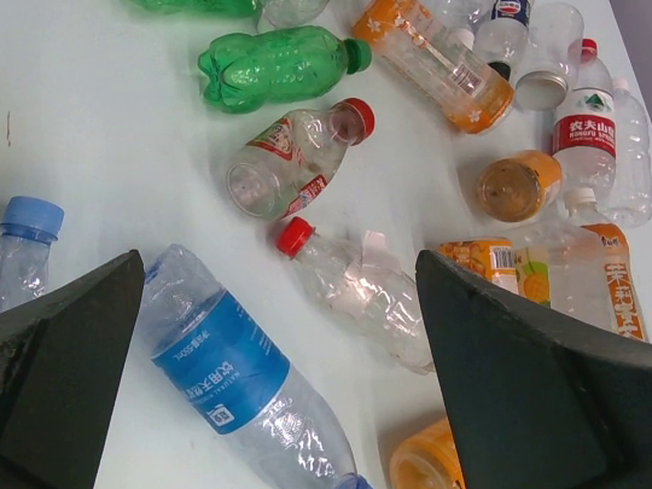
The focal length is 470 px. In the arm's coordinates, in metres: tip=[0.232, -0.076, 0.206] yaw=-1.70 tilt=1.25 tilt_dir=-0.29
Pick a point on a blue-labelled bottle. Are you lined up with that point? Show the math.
Blue-labelled bottle: pixel (215, 354)
Spot straight below the gripper: (173, 312)
Gap right in the picture ≈ 0.023 m
Gap up in the picture ≈ -0.024 m
Picture right, in the arm's axes = (cos(yaw), sin(yaw)) = (cos(-1.70), sin(-1.70)) = (-0.129, -0.992)
Picture up, in the arm's axes = (-sin(yaw), cos(yaw)) = (0.992, -0.129)
Move = gap right · picture right + gap up · picture up = 0.023 · (-0.129, -0.992) + (-0.024) · (0.992, -0.129) = (-0.027, -0.020) m
Goal = tip + move = (0.232, -0.076) + (-0.027, -0.020) = (0.205, -0.096) m
Distance to move = √((-0.027)² + (-0.020)²) = 0.034 m
Lined up (within 0.02 m)? 0.034 ≥ 0.02, so no
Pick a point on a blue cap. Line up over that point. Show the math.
Blue cap: pixel (25, 211)
Spot straight below the gripper: (173, 312)
Gap right in the picture ≈ -0.088 m
Gap up in the picture ≈ 0.056 m
Picture right, in the arm's axes = (cos(yaw), sin(yaw)) = (cos(-1.70), sin(-1.70)) = (-0.129, -0.992)
Picture up, in the arm's axes = (-sin(yaw), cos(yaw)) = (0.992, -0.129)
Move = gap right · picture right + gap up · picture up = -0.088 · (-0.129, -0.992) + 0.056 · (0.992, -0.129) = (0.067, 0.080) m
Goal = tip + move = (0.232, -0.076) + (0.067, 0.080) = (0.299, 0.004) m
Distance to move = √(0.067² + 0.080²) = 0.104 m
Already lined up (within 0.02 m)? 0.104 ≥ 0.02, so no
